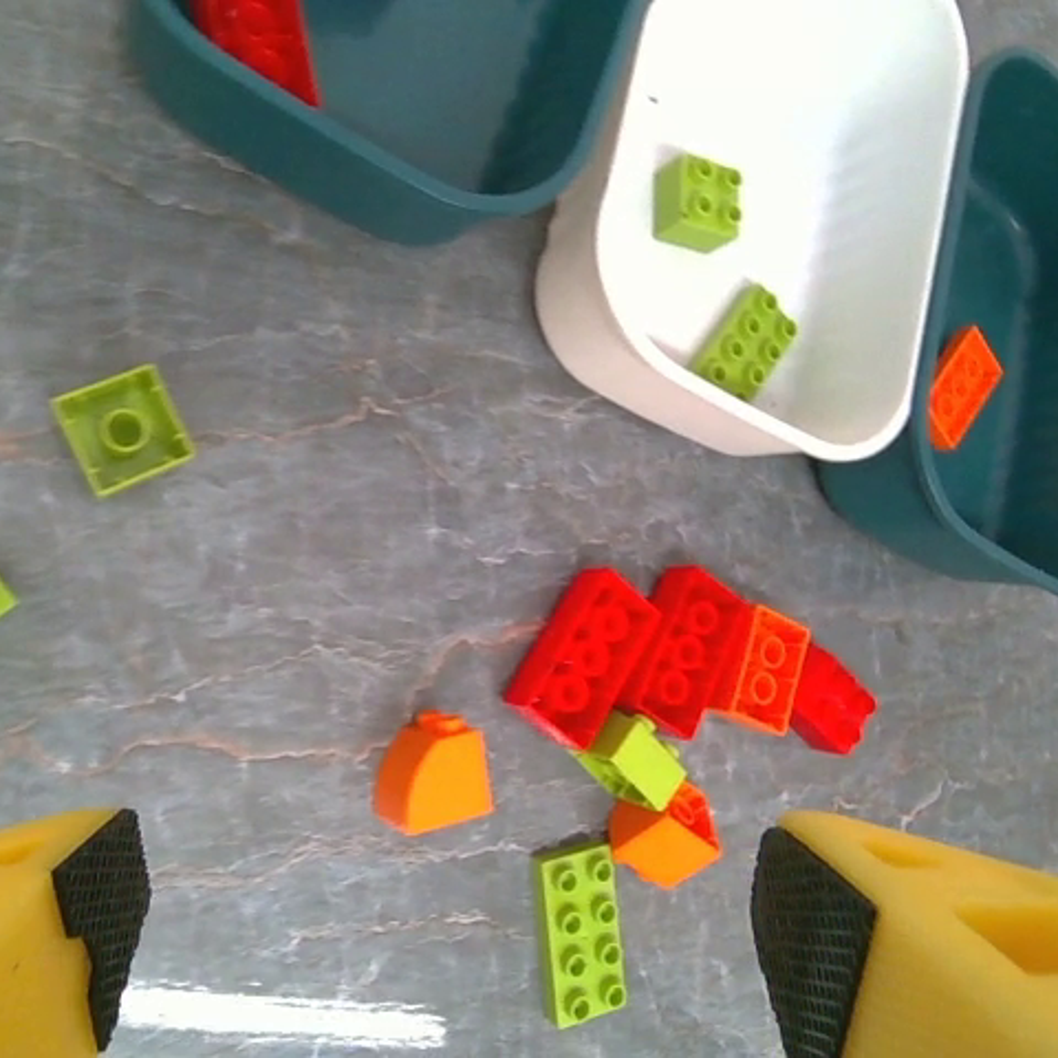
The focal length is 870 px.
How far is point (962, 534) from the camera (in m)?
0.352
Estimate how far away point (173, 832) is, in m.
0.281
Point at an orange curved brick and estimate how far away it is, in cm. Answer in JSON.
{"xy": [433, 772], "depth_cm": 28.7}
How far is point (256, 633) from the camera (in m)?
0.298
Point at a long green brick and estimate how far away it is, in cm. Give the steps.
Pixel: (580, 933)
Opposite edges: (570, 845), (588, 1018)
Size in the image = √((588 − 570)² + (1018 − 845)²) = 174 px
Actual size ≈ 6.4 cm
Distance = focal length × actual size / size in the image = 870 × 6.4 / 174 = 32.0 cm
